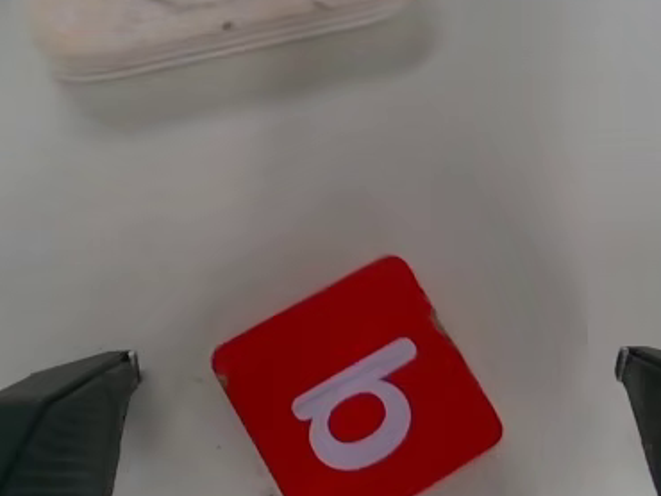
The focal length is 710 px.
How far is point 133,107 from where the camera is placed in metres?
0.12

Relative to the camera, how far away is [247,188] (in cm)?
12.0

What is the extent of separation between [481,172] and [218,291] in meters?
0.05

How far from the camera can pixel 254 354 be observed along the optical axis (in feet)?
0.33

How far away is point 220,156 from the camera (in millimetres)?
121

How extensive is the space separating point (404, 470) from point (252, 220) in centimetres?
4.8

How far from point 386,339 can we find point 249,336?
0.02 m

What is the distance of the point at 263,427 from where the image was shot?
0.320 feet

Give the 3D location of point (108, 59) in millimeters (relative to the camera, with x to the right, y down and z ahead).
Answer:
(-34, -29, 111)

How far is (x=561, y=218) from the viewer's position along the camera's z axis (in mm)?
124

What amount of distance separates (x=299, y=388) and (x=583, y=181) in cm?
6.5

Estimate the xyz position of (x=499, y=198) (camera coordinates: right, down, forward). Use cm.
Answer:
(3.0, -0.8, 12.4)

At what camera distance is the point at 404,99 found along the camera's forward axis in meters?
0.13

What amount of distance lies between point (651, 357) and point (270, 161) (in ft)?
0.22

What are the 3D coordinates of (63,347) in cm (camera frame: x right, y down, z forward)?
(-4.2, 1.6, 11.0)

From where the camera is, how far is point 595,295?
12.0 centimetres

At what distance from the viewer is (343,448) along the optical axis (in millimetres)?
97

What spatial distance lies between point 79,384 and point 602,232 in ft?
0.29
